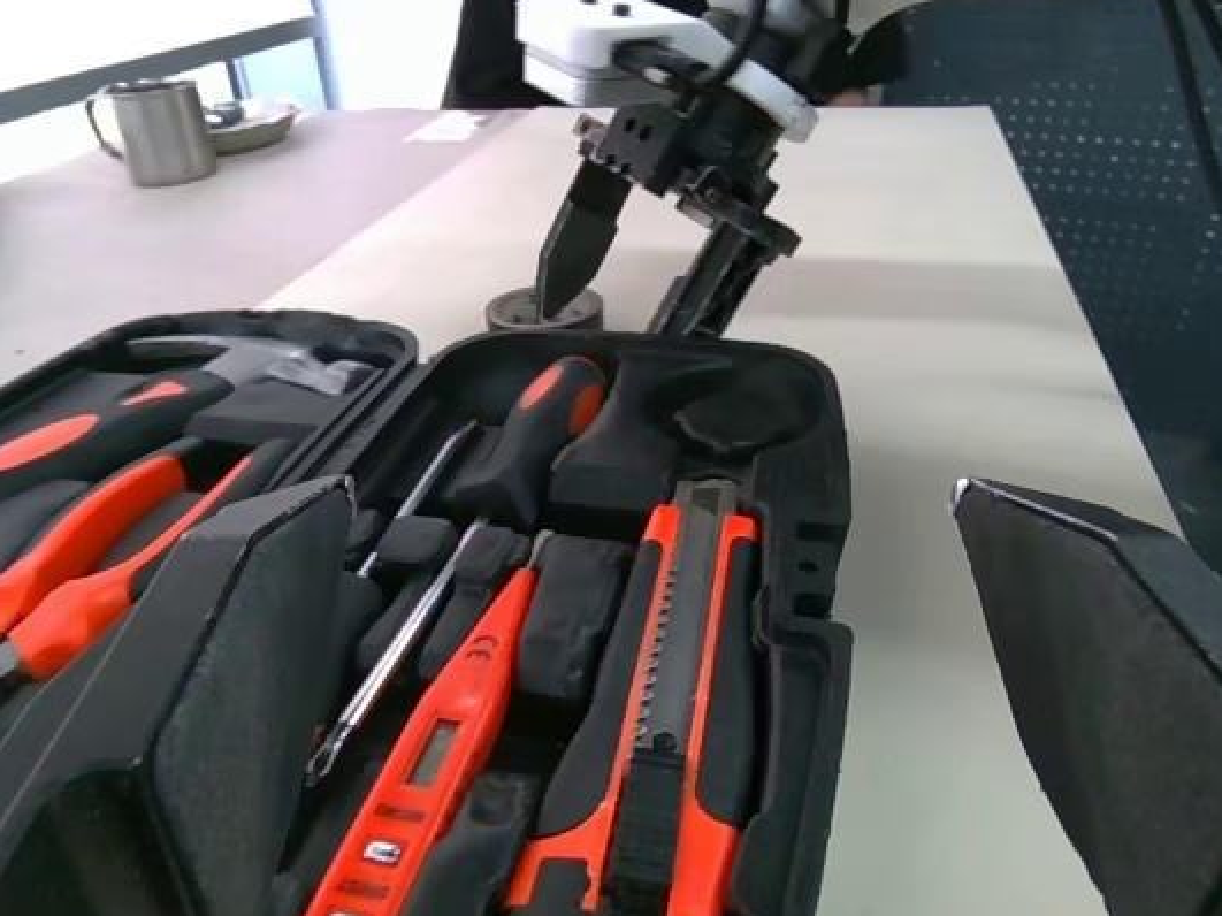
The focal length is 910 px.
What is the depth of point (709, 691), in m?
0.193
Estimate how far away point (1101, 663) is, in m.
0.075
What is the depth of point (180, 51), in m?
1.120
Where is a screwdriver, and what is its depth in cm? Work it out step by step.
Location: (449, 737)
Opposite edges: (396, 740), (474, 779)
Apparent span = sqrt((474 - 396)**2 + (779 - 740)**2) = 87 px
Actual span ~ 1.8 cm
Depth = focal length * actual span / apparent span = 910 * 1.8 / 87 = 18.8 cm
